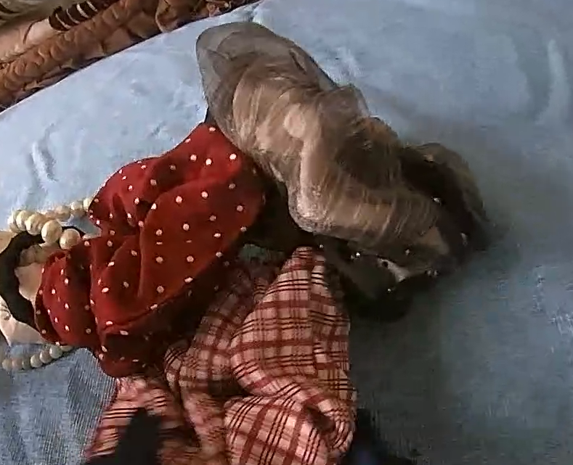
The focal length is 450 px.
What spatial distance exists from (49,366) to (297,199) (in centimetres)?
13.7

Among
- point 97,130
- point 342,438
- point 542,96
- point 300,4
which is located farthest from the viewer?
point 300,4

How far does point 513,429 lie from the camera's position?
0.344 ft

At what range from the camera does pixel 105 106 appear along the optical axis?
316 millimetres

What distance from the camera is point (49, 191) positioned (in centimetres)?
25.8

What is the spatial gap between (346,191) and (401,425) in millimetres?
69

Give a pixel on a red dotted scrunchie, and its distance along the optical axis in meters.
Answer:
[160, 250], 0.111 meters

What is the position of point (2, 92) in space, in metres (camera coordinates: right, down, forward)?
(-0.321, -0.177, 0.424)

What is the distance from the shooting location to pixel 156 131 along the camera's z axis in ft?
0.86

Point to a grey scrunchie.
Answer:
[326, 150]

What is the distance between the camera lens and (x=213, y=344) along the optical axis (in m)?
0.11

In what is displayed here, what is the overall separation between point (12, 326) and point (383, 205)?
15.8cm

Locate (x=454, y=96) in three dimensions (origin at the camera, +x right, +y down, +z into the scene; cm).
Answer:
(8.6, -7.2, 21.2)

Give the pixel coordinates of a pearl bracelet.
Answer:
(37, 228)

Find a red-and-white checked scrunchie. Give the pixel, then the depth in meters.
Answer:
(269, 382), 0.100 meters

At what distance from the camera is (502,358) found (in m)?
0.12

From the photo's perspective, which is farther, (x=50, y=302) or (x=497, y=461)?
(x=50, y=302)

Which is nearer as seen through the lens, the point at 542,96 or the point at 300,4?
the point at 542,96

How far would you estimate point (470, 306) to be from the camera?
0.14 meters

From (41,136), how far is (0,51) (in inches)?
7.39

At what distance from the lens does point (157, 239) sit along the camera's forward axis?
0.371 ft
